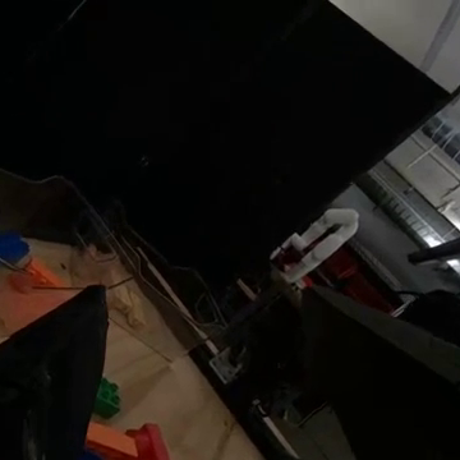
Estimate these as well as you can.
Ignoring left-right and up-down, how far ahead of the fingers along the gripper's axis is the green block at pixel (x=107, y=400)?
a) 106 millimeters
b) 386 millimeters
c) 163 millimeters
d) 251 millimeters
d
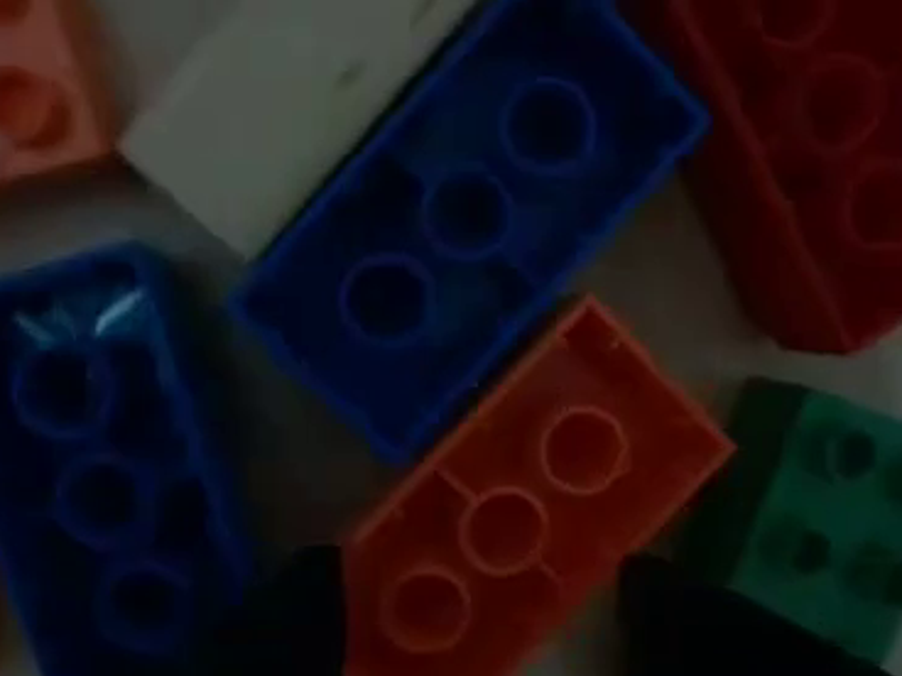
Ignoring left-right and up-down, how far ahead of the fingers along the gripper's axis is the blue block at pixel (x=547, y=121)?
16 millimeters
